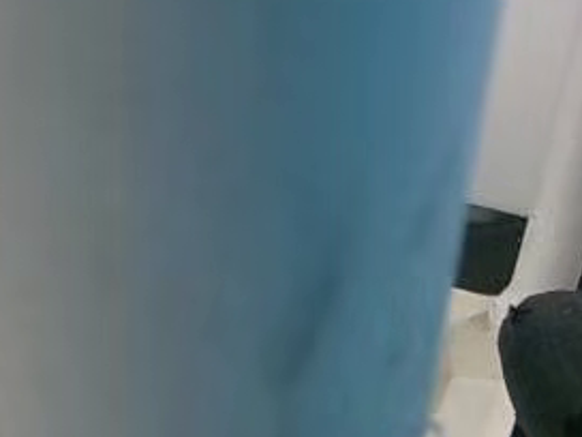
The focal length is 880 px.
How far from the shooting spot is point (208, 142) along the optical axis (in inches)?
2.12

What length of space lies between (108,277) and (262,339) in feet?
0.038

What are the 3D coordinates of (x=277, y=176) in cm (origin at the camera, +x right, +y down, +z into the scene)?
(-0.1, -0.3, 5.6)

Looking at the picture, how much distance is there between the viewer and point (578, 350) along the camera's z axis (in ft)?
0.288

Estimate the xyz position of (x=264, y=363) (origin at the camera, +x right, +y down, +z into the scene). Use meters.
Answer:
(-0.002, 0.010, 0.060)

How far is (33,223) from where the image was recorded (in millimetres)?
55

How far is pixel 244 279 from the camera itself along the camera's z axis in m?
0.057

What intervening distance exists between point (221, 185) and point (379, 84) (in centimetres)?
1.4

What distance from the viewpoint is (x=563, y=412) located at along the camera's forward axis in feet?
0.282

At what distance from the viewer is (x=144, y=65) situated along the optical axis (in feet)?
0.173

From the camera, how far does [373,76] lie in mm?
60

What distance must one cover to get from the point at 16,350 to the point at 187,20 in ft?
0.081

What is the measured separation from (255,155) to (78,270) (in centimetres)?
1.4

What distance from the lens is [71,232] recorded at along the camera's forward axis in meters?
0.055

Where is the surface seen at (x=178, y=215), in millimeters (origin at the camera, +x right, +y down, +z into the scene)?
(-7, 0, 55)

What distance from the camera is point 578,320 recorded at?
91mm
